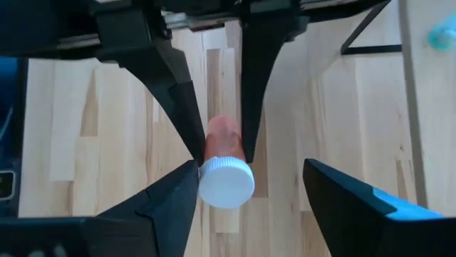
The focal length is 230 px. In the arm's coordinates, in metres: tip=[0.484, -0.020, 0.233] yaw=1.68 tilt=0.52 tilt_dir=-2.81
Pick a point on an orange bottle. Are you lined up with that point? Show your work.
Orange bottle: pixel (226, 182)
Going straight down, the gripper lands at: (254, 168)
Gap right in the picture ≈ -0.013 m
Gap up in the picture ≈ -0.007 m
Picture right, in the arm's axes = (cos(yaw), sin(yaw)) = (cos(1.68), sin(1.68)) = (-0.109, 0.994)
Picture up, in the arm's axes = (-sin(yaw), cos(yaw)) = (-0.994, -0.109)
Move = gap right × picture right + gap up × picture up = -0.013 × (-0.109, 0.994) + (-0.007) × (-0.994, -0.109) = (0.008, -0.012) m
Target = tip + move = (0.484, -0.020) + (0.008, -0.012) = (0.492, -0.032) m
Distance to move = √(0.008² + (-0.012)²) = 0.014 m
Lined up (within 0.02 m)? 0.014 < 0.02, so yes
